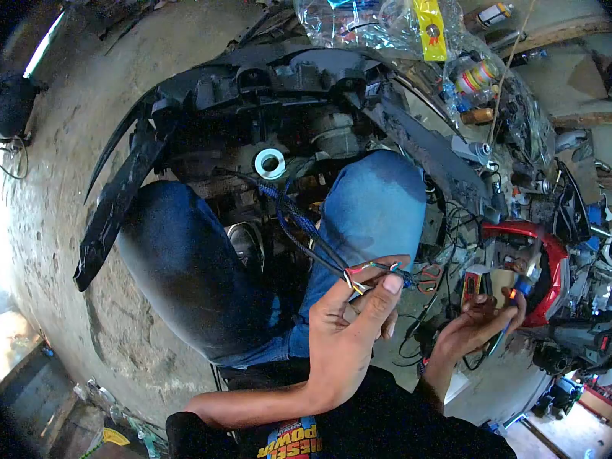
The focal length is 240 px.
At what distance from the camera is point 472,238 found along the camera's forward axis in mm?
695

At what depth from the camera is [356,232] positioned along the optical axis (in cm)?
24.0

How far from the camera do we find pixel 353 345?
6.69 inches

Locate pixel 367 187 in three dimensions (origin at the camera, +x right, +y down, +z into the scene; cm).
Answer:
(5.9, -4.1, 22.2)

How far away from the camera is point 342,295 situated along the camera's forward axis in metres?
0.202

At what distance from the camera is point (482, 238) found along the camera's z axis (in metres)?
0.698

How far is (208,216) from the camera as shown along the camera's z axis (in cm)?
26.8

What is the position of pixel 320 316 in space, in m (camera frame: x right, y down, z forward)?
(0.012, 0.076, 0.195)

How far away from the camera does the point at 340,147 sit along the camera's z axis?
0.224m

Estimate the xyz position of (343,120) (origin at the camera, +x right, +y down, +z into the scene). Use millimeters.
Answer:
(33, -101, 198)

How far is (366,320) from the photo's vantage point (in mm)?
173

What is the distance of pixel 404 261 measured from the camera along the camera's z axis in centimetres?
18.8
